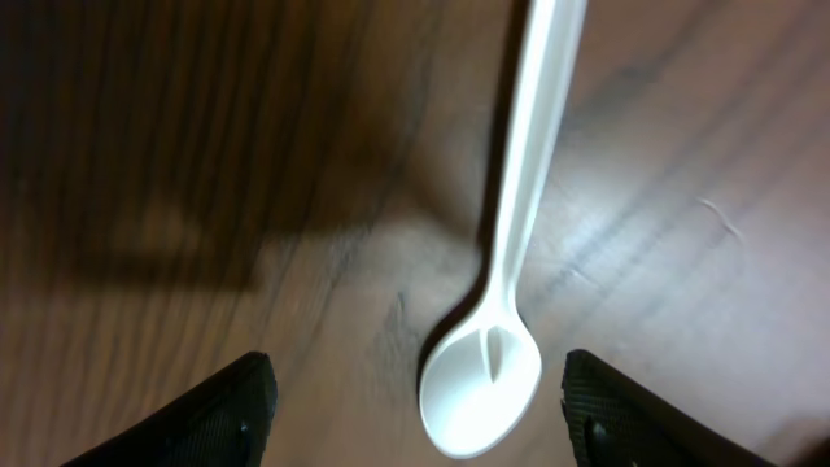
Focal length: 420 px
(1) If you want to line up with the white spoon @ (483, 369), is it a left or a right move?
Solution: Right.
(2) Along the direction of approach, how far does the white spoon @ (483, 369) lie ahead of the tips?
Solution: 33 mm.
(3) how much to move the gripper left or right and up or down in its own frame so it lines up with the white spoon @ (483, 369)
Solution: Right: 23 mm, down: 25 mm.
